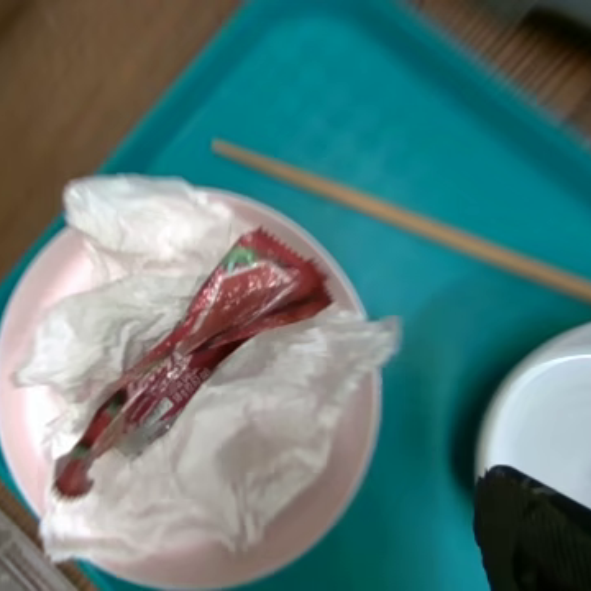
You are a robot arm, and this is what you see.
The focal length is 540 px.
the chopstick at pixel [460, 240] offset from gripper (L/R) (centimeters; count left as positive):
-11.0
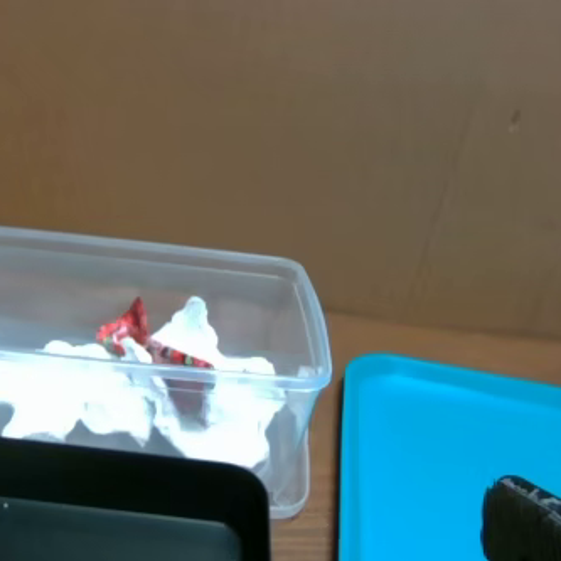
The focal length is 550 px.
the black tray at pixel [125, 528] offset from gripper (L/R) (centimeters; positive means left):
6.0
